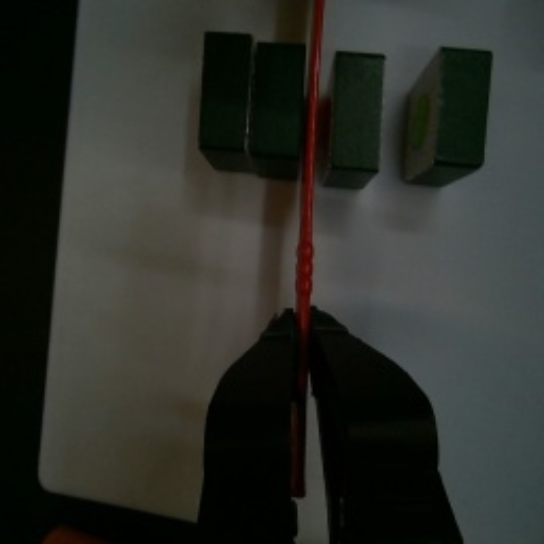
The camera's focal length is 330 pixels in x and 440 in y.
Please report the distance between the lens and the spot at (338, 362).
About 8.8 centimeters.
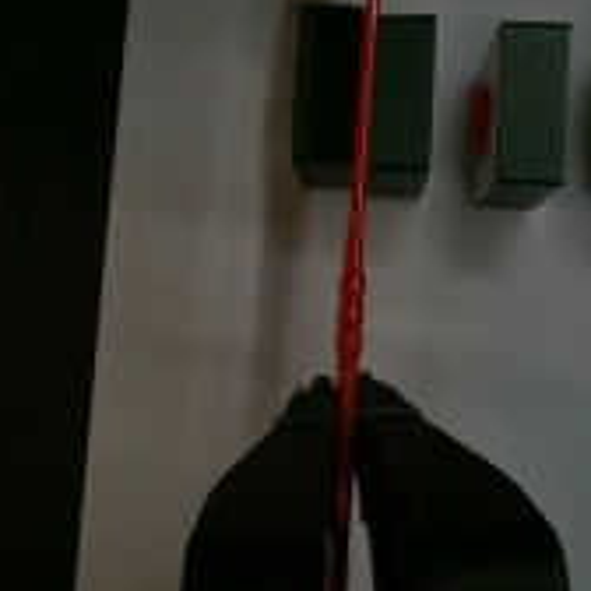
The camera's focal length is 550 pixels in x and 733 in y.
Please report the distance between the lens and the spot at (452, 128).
About 21.3 centimeters.
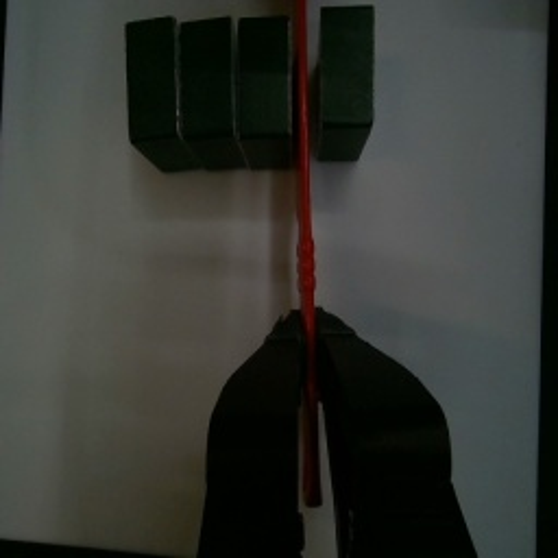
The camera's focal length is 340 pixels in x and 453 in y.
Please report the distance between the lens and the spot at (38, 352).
About 17.3 centimeters.
